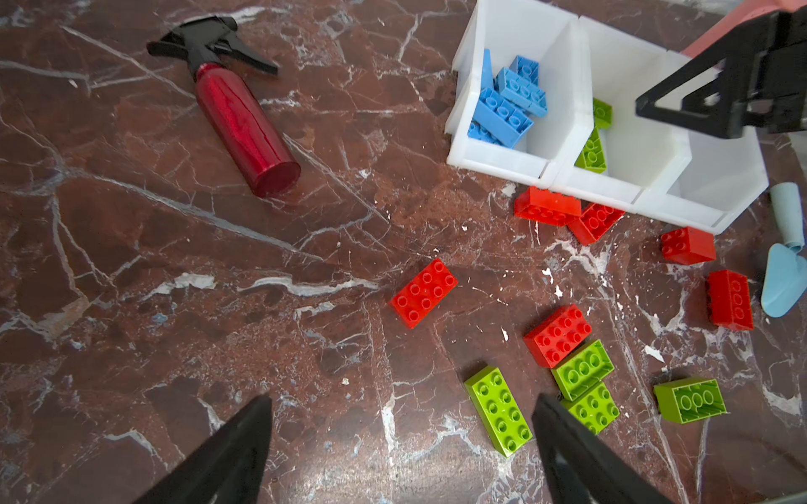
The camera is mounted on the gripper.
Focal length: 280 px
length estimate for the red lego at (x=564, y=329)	69 millimeters
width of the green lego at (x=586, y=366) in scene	39 millimeters
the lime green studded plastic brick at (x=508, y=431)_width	35 millimeters
